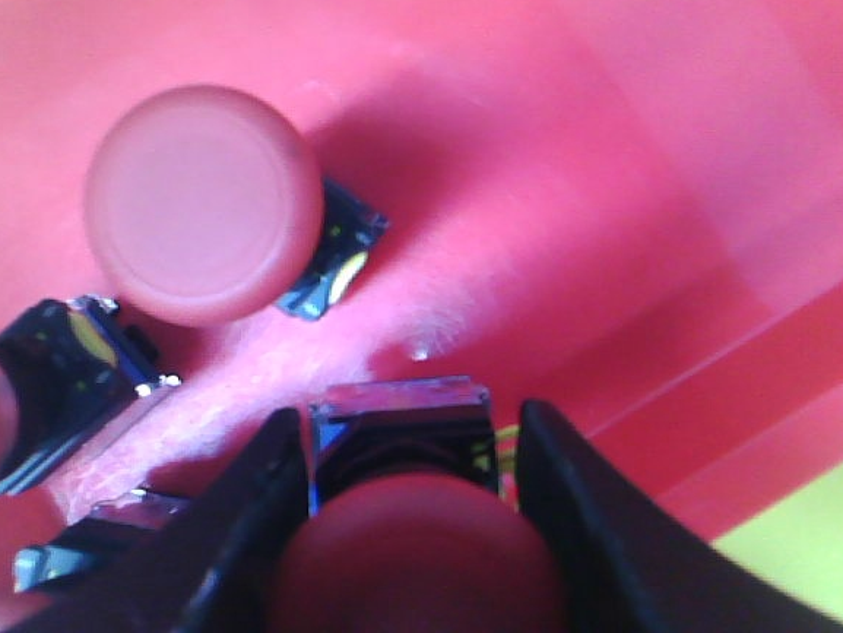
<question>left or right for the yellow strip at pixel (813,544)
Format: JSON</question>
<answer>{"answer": "right"}</answer>
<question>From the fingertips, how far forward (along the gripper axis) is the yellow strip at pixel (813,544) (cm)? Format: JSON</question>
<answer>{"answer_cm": 4.6}</answer>
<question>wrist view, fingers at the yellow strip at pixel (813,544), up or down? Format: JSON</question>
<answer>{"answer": "down"}</answer>
